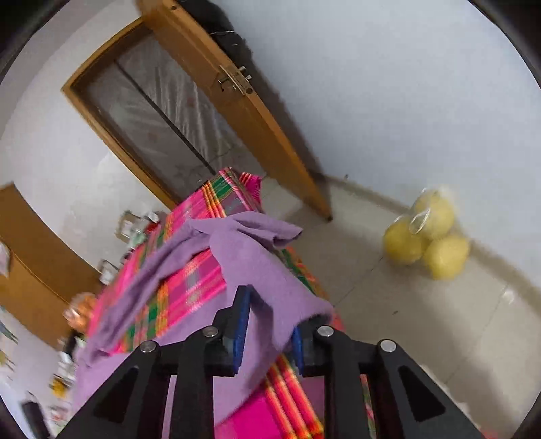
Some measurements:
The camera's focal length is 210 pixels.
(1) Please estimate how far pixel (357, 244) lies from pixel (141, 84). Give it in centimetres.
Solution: I'd say 205.5 centimetres.
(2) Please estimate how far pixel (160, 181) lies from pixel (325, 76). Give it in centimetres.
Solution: I'd say 148.1 centimetres.
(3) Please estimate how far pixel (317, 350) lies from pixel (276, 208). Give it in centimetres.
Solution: I'd say 150.1 centimetres.
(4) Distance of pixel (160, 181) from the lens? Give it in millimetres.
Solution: The camera is 1544 millimetres from pixel (160, 181).
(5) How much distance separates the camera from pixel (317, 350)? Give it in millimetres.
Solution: Depth: 73 millimetres.
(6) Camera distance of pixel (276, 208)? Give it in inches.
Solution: Pixel (276, 208) sits about 61.0 inches away.
